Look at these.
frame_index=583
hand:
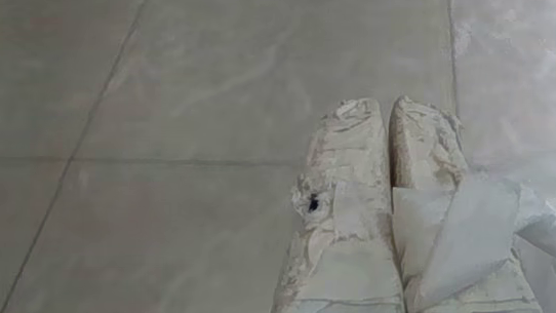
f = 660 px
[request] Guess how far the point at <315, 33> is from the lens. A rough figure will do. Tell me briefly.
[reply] I'd estimate 1241 mm.
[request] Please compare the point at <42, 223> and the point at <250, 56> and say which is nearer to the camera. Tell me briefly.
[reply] The point at <42, 223>, I think.
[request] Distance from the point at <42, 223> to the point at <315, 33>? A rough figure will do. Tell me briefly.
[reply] That's roughly 579 mm.
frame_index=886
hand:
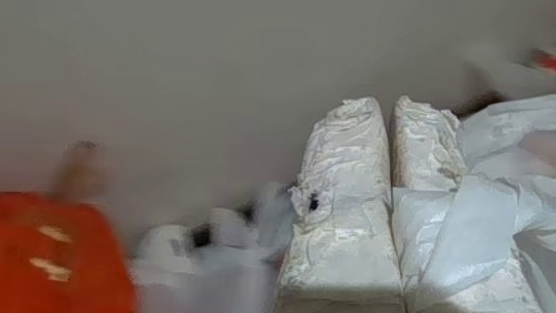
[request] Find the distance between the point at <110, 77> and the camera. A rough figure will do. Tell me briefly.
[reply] Its depth is about 693 mm.
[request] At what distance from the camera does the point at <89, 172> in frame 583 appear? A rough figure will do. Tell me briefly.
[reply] Maybe 1061 mm.
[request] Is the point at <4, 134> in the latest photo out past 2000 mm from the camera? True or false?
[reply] False
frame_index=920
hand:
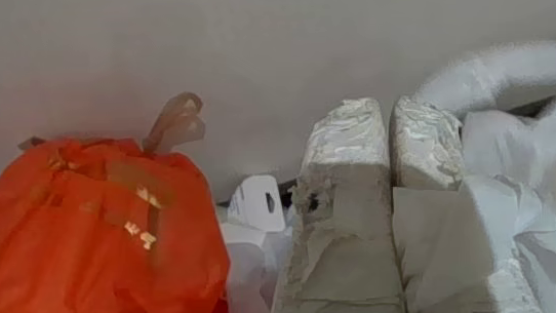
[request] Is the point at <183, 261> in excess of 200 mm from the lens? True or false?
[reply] True
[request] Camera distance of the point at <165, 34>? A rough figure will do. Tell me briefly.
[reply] About 582 mm.
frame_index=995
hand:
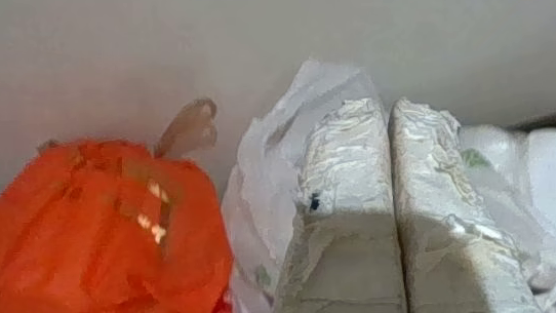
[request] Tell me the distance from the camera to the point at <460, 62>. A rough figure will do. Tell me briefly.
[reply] That's 751 mm.
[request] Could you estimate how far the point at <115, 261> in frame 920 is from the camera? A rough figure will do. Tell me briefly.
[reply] That's 528 mm.
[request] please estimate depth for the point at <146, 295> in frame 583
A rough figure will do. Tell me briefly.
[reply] Looks like 895 mm.
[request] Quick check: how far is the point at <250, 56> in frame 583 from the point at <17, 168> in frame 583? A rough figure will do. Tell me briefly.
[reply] I'd say 433 mm.
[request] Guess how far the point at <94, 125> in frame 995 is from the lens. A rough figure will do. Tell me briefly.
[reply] Looks like 679 mm.
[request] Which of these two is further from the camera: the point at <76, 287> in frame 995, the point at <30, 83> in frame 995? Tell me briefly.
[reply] The point at <30, 83> in frame 995 lies farther out.
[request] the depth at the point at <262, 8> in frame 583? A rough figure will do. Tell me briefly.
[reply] Close to 1311 mm.
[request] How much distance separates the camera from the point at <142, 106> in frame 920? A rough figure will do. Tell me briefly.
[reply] The point at <142, 106> in frame 920 sits about 643 mm away.
